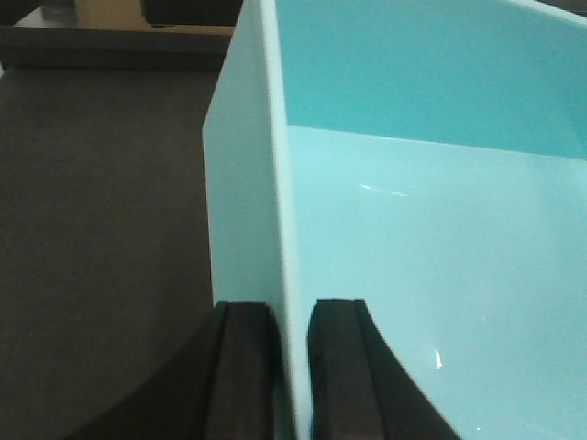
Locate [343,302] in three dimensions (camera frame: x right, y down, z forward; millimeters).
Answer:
(13, 22, 97)

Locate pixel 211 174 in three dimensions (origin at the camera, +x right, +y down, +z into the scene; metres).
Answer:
(-0.034, -0.012, 0.218)

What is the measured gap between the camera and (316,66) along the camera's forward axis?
202mm

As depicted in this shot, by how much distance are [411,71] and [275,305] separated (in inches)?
6.02

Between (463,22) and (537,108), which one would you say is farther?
(537,108)

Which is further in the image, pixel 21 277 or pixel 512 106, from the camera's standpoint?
pixel 21 277

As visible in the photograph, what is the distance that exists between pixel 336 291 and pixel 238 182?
82mm

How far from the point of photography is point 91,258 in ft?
1.812

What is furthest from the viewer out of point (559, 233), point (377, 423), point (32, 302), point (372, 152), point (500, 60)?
point (32, 302)

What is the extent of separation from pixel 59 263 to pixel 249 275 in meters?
0.476

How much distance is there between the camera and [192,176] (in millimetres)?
686

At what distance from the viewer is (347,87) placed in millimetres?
217

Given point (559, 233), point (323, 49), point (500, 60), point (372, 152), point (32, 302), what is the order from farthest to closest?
point (32, 302) > point (559, 233) > point (372, 152) > point (500, 60) > point (323, 49)

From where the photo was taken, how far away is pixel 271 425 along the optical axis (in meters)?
0.074

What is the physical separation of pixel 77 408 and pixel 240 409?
0.431m

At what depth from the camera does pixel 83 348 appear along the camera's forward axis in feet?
1.544

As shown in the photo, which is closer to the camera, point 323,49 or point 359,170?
point 323,49

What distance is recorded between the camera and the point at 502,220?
0.265 m

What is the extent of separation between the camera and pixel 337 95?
22.2 centimetres

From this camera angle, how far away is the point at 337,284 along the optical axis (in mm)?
213

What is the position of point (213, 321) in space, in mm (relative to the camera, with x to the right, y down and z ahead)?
(-15, 25, 96)

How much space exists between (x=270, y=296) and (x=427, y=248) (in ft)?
0.484

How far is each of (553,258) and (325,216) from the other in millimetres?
147
